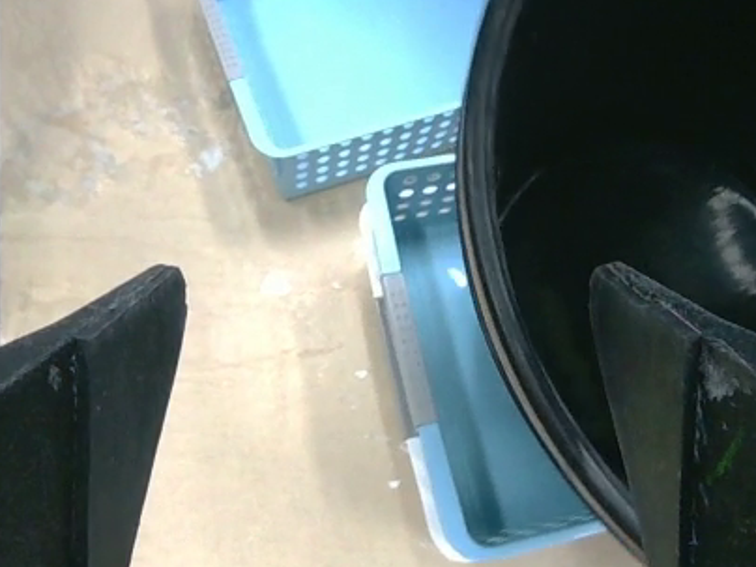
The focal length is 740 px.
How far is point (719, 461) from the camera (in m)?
0.09
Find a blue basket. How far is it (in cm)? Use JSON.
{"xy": [498, 498], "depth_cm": 42.9}
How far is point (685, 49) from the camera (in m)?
0.27
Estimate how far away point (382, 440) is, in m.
0.47
